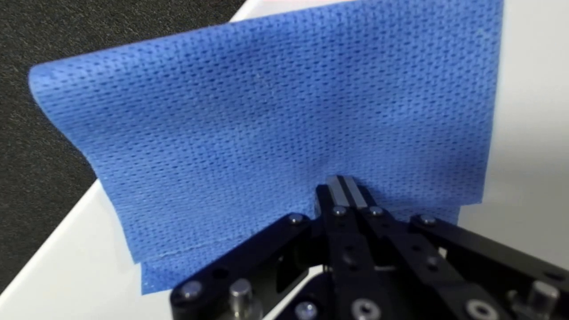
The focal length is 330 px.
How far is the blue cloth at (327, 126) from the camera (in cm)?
15.9
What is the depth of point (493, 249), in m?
0.110
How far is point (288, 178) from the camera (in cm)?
17.0
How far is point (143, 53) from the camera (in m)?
0.132
